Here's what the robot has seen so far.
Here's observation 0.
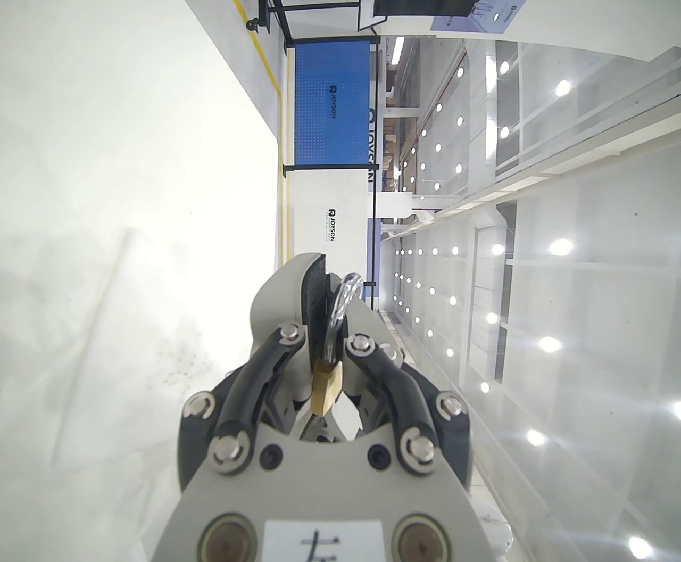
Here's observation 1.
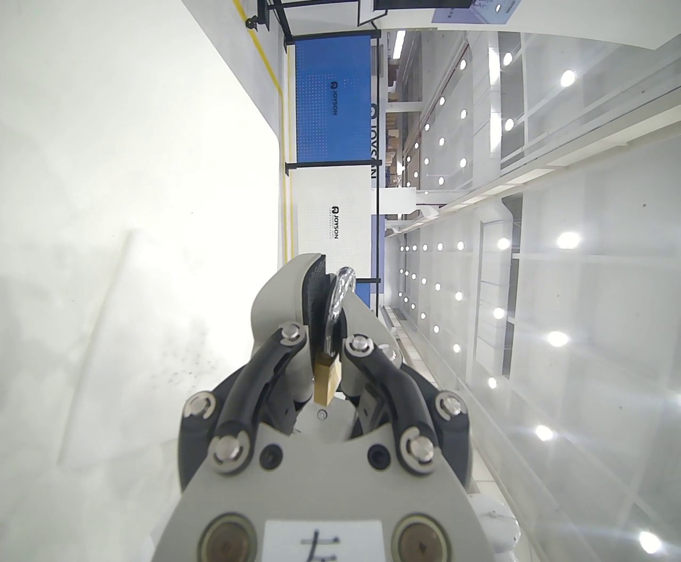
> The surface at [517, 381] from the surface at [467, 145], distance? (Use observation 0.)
approx. 469cm
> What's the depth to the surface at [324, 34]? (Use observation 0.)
approx. 278cm
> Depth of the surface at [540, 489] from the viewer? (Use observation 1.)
approx. 357cm
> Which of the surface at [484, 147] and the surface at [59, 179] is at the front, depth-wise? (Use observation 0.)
the surface at [59, 179]
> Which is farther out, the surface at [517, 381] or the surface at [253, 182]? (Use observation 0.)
the surface at [517, 381]
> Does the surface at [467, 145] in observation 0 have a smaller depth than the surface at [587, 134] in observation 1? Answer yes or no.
no
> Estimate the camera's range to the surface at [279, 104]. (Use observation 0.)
approx. 284cm
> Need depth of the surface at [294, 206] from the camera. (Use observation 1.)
approx. 324cm
